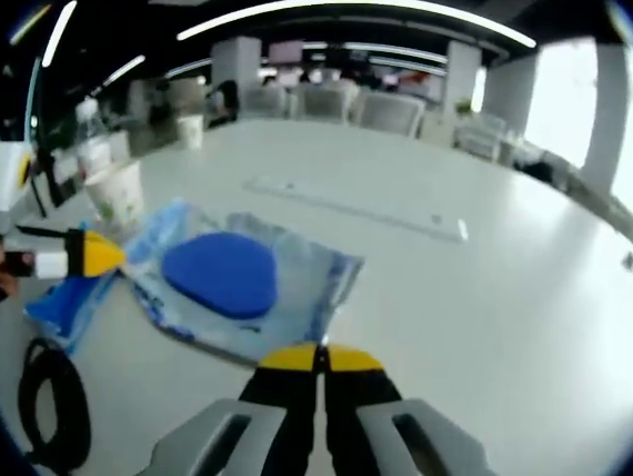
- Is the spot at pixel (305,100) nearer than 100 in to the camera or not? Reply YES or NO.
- YES
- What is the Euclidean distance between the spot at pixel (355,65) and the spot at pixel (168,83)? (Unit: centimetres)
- approx 421.5 cm
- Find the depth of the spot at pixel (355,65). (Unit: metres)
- It's about 2.450 m away.
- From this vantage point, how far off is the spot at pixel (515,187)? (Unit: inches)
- About 17.6 in.
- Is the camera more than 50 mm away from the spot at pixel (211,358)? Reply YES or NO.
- YES
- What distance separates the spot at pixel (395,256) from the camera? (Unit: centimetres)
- Roughly 21.3 cm from the viewpoint.
